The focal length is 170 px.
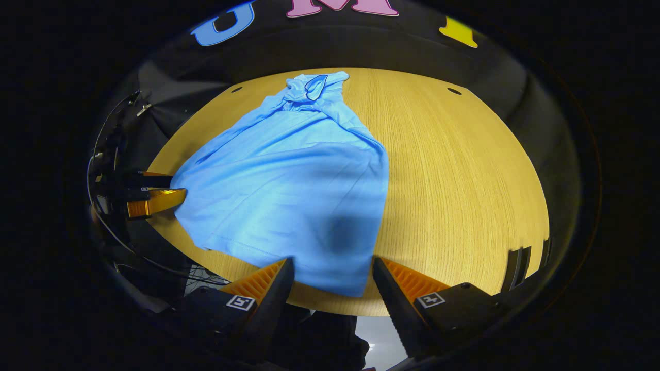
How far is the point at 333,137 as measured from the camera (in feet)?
0.753

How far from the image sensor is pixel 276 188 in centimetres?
18.6

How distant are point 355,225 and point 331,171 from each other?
0.256ft

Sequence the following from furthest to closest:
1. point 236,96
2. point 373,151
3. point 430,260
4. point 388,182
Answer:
point 236,96, point 373,151, point 388,182, point 430,260

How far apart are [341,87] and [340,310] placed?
485 millimetres

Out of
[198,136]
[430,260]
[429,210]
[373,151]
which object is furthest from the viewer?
[198,136]

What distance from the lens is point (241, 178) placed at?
0.656ft

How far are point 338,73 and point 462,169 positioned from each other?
0.475 meters

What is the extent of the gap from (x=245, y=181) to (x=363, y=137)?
0.175 metres

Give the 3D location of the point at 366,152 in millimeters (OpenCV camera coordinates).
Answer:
(46, -53, 202)

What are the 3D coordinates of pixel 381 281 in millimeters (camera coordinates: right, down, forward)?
(40, 82, 109)

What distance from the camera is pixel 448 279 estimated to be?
0.110 metres

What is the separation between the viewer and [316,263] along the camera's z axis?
0.138 metres

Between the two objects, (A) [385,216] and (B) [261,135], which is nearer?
(A) [385,216]

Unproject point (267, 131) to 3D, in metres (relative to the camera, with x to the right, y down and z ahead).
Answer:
(-0.107, -0.114, 0.253)

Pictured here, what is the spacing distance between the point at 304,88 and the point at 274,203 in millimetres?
299

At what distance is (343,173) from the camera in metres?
0.189

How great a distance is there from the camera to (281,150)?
0.739 ft

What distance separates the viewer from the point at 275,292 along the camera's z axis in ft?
0.274

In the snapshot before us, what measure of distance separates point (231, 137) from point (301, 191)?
0.689 ft

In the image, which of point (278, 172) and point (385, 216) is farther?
point (278, 172)

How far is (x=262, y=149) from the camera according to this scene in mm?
230

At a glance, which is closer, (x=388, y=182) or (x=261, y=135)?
(x=388, y=182)
